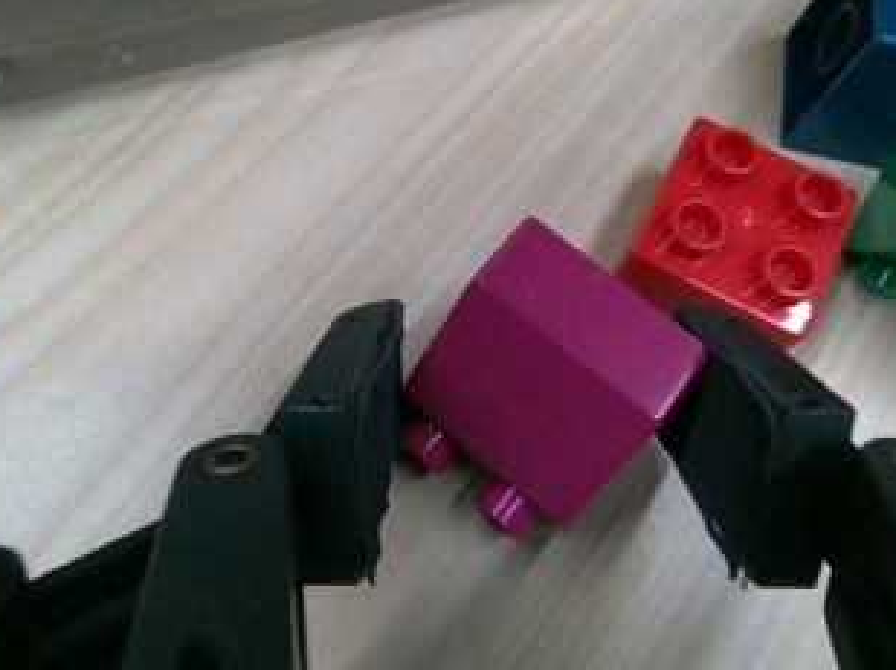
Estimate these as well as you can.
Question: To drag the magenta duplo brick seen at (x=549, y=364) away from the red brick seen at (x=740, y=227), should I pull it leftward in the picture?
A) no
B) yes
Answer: B)

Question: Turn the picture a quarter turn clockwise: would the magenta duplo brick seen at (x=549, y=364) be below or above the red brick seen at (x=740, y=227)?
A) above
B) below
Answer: A)

